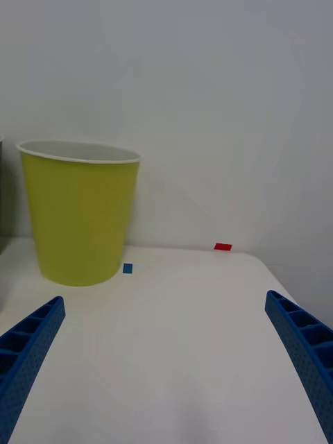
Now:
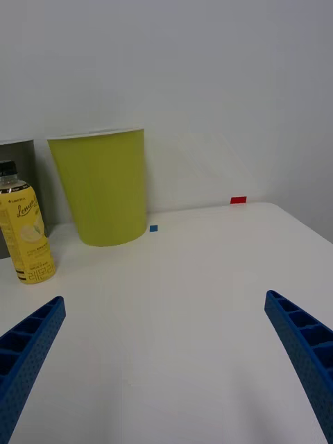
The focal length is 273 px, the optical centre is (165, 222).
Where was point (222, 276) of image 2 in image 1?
[203, 360]
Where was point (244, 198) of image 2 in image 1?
[229, 246]
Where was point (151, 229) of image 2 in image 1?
[125, 270]
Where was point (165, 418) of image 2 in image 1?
out of view
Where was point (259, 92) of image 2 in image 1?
[269, 143]
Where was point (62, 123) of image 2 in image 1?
[44, 126]
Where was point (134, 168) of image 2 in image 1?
[121, 203]
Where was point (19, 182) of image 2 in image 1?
out of view
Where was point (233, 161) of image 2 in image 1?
[226, 207]
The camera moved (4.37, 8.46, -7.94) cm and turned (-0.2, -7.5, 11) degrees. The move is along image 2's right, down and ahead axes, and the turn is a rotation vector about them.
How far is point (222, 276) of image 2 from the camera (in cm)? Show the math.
In image 1: (203, 360)
Lens distortion: small
Without the rotation = (203, 360) rotated by (0.2, 7.5, -11) degrees = (267, 350)
Parallax in y = 350 − 276 = 74 px
Pixels from centre = 350 − 222 = 128 px
Depth = (focal length × move down − pixels from centre × move ahead) ÷ parallax = (273 × 8.46 − 128 × (-7.94)) ÷ 74 = (2309.58 − (-1016.32)) ÷ 74 = 3325.9 ÷ 74 = 44.9 cm
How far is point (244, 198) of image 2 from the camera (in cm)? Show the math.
In image 1: (229, 246)
Lens distortion: small
Without the rotation = (229, 246) rotated by (0.2, 7.5, -11) degrees = (271, 229)
Parallax in y = 229 − 198 = 31 px
Pixels from centre = 229 − 222 = 7 px
Depth = (focal length × move down − pixels from centre × move ahead) ÷ parallax = (273 × 8.46 − 7 × (-7.94)) ÷ 31 = (2309.58 − (-55.58)) ÷ 31 = 2365.16 ÷ 31 = 76.3 cm
